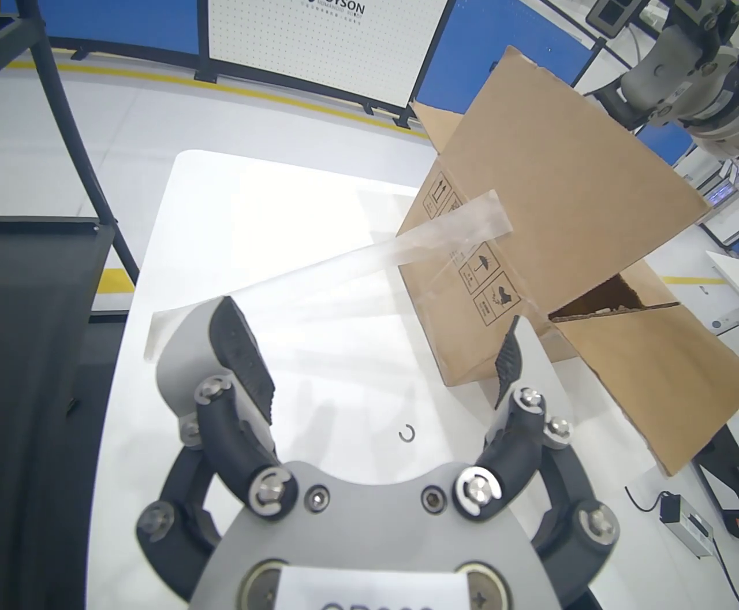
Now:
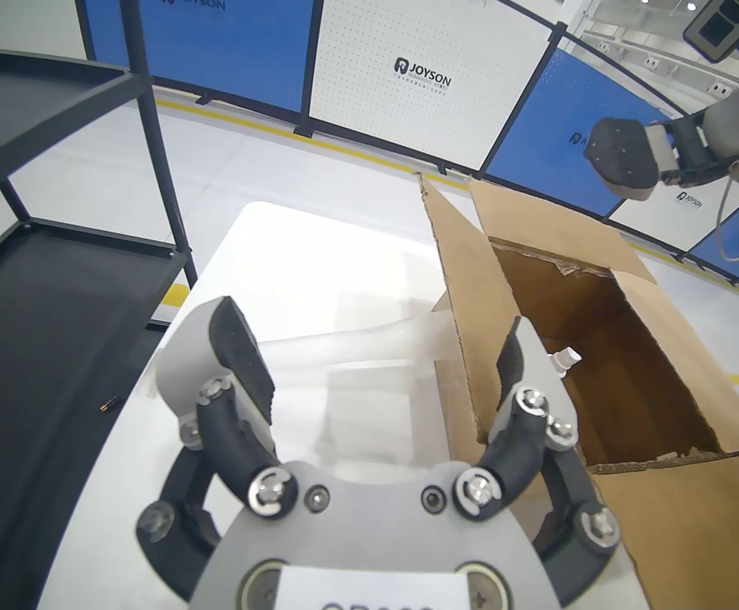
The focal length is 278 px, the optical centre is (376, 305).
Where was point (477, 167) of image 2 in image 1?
[404, 104]
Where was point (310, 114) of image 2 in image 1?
[211, 55]
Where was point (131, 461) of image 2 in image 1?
[147, 419]
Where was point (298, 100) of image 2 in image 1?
[194, 40]
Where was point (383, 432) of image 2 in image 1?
[375, 348]
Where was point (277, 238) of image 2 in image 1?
[225, 188]
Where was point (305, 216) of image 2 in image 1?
[248, 162]
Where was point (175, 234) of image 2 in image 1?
[95, 205]
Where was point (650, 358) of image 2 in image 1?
hidden
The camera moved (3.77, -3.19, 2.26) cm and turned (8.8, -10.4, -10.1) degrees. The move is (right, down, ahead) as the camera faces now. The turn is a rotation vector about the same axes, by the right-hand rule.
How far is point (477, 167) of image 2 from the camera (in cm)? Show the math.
Match in image 1: (404, 104)
Lens distortion: small
Without the rotation = (404, 104) rotated by (-8.8, 10.4, 10.1) degrees = (481, 167)
Disparity in x = 481 - 477 = 4 px, too small to triangulate
Depth ≈ 229.1 cm
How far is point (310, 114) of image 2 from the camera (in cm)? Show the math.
Match in image 1: (211, 55)
Lens distortion: too large to triangulate
Depth ≈ 199.1 cm
